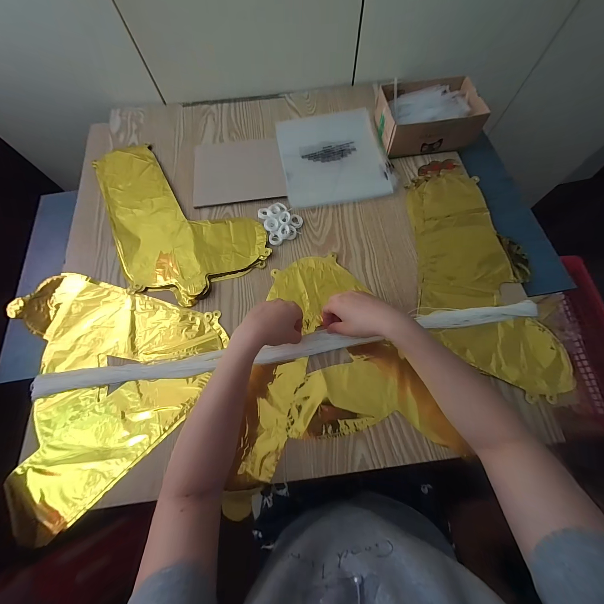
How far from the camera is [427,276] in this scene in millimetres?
448

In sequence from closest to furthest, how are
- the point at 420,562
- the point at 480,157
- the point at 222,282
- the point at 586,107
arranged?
the point at 420,562
the point at 222,282
the point at 480,157
the point at 586,107

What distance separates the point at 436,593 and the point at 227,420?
0.242m

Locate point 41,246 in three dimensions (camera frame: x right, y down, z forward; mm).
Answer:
(-527, -112, 520)

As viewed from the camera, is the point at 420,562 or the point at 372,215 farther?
the point at 372,215

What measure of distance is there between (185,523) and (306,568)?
13.1cm

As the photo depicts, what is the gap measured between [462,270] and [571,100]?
1.069 m

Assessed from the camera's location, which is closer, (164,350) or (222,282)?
(164,350)

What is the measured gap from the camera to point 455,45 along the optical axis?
0.640 metres

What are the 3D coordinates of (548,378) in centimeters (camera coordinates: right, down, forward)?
(36.5, 11.4, 38.2)

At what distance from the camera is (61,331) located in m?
0.431

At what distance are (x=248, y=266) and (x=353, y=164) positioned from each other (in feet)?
0.998

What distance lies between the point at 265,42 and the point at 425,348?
712 millimetres

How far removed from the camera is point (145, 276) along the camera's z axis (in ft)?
1.502

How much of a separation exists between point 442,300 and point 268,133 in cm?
52.0

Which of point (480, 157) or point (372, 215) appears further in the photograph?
point (480, 157)

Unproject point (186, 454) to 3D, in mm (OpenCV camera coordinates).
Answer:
(-130, 171, 288)

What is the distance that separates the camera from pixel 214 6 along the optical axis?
1.634ft

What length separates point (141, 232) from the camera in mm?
495

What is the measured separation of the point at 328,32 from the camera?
0.579 metres

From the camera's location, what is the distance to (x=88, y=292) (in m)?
0.453

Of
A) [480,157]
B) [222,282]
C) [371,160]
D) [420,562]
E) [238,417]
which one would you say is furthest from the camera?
[480,157]

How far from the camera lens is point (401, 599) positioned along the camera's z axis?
21.5cm
